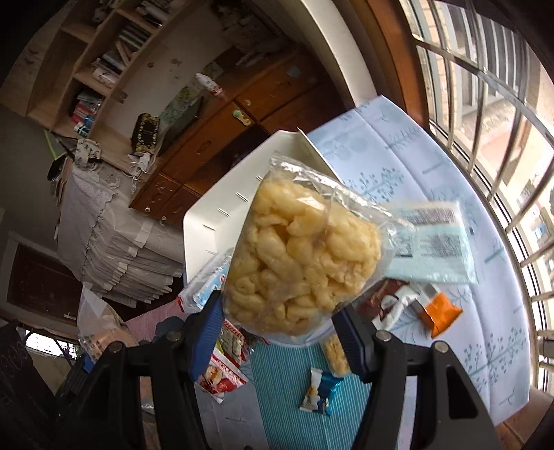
What's the depth to the tablecloth located at (450, 166)? Use cm. -> 24.2 cm
Along the viewing direction, how far away is the white organizer tray located at (222, 215)? Use cm. -> 48.7 cm
Note to self: check how much farther point (181, 277) is from the camera than the pale green packet located at (433, 242). Use cm. -> 140.4 cm
Tell me whether the small blue packet located at (322, 391) is closer to the camera than the orange-ended packet located at (440, 312). Write 1 for yes and 0 for no. -> 0
What's the depth of point (249, 84) in this frame? Use cm. -> 63.1 cm
Point (339, 284) or point (440, 294): which one is nearer the camera? -> point (339, 284)
the depth at point (170, 215)? Use cm. -> 115.6 cm
How far off is the orange-ended packet located at (440, 312) from the pale green packet located at (433, 242)? Use cm. -> 8.7 cm
